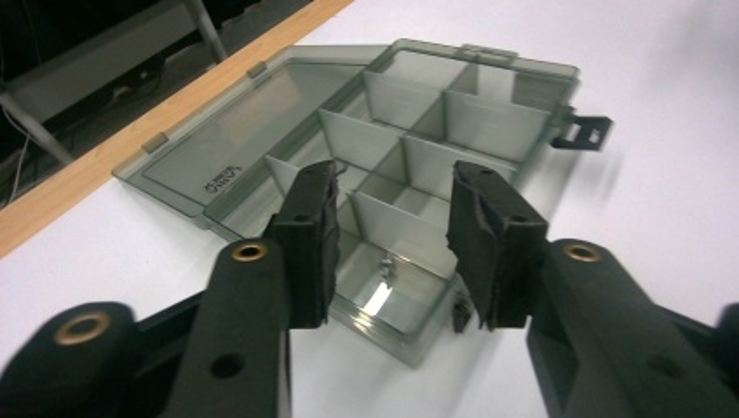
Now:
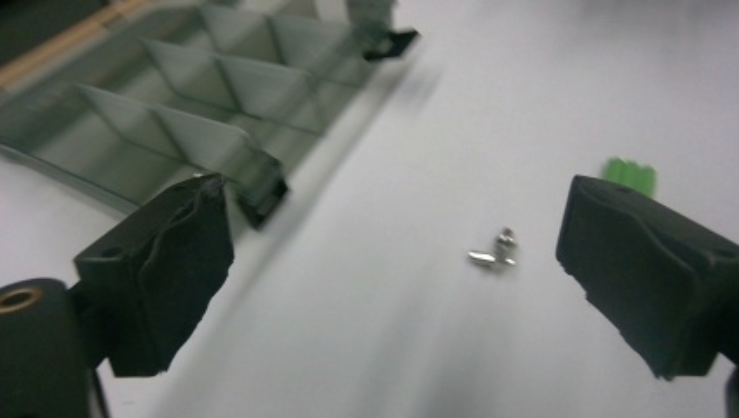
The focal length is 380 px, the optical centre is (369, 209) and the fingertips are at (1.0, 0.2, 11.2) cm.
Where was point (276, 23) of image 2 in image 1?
[449, 97]
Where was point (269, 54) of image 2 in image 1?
[437, 127]
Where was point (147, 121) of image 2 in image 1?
[343, 206]
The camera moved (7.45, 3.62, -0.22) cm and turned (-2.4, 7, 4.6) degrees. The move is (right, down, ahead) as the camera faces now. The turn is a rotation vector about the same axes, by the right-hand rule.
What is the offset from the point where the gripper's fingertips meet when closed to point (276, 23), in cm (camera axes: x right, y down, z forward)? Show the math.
Same point in image 1: (449, 97)
Lens distortion: small
Corrected for the turn = (449, 97) rotated by (2.4, -7, -4.6) degrees = (393, 77)
Parallax in x = 393 - 276 = 117 px
Pixels from centre = 393 - 369 = 24 px
Depth = (focal length · move right - pixels from centre · move ahead) / parallax = (380 · 7.45 - 24 · (-0.22)) / 117 = (2831 - (-5.28)) / 117 = 2836.28 / 117 = 24.2 cm
Right of the camera = (x - centre x) · depth / focal length = (276 - 369) · 24.2 / 380 = -5.9 cm
Down from the camera = (y - centre y) · depth / focal length = (23 - 209) · 24.2 / 380 = -11.8 cm
From the fingertips = (right, down, depth) - fingertips = (-5.9, -11.8, 24.2) - (1.0, 0.2, 11.2) = (-6.9, -12.0, 13.0) cm
Between the fingers? no
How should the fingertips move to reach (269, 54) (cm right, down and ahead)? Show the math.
Same point in image 1: (437, 127)
Lens distortion: small
Corrected for the turn = (437, 127) rotated by (2.4, -7, -4.6) degrees = (383, 108)
Parallax in x = 383 - 269 = 114 px
Pixels from centre = 383 - 369 = 14 px
Depth = (focal length · move right - pixels from centre · move ahead) / parallax = (380 · 7.45 - 14 · (-0.22)) / 114 = (2831 - (-3.08)) / 114 = 2834.08 / 114 = 24.9 cm
Right of the camera = (x - centre x) · depth / focal length = (269 - 369) · 24.9 / 380 = -6.6 cm
Down from the camera = (y - centre y) · depth / focal length = (54 - 209) · 24.9 / 380 = -10.2 cm
From the fingertips = (right, down, depth) - fingertips = (-6.6, -10.2, 24.9) - (1.0, 0.2, 11.2) = (-7.6, -10.4, 13.7) cm
Between the fingers? no
